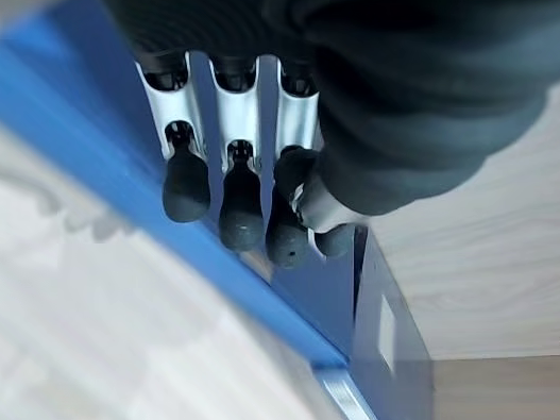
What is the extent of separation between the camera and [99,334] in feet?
0.52

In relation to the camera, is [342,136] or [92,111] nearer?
[342,136]

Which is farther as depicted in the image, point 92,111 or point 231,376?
point 231,376

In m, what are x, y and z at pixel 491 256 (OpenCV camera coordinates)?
(0.271, 0.061, 0.434)

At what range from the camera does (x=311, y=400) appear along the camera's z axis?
283 millimetres

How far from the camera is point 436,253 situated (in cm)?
44.7

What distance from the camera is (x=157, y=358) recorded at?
17.9 centimetres

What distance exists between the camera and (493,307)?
0.48 meters

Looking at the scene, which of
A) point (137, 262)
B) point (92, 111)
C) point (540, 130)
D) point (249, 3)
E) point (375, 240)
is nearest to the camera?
point (249, 3)

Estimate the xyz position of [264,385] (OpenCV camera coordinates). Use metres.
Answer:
(-0.012, 0.134, 0.242)

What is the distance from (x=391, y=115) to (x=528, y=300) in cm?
53.8

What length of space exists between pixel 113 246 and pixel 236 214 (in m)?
0.10

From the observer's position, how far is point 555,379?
0.45 metres

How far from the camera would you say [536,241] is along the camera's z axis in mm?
412

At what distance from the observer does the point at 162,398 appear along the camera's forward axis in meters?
0.17

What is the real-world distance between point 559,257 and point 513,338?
0.526 feet

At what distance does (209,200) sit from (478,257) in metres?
0.43

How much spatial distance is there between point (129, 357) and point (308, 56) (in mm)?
168

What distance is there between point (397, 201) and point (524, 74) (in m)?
0.03

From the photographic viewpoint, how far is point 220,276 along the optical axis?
0.715 ft

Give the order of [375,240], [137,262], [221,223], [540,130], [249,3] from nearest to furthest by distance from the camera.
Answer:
[249,3] < [221,223] < [137,262] < [540,130] < [375,240]

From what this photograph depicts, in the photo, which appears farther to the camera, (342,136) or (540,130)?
(540,130)

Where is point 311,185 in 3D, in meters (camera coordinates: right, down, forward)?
(0.009, -0.006, 0.091)
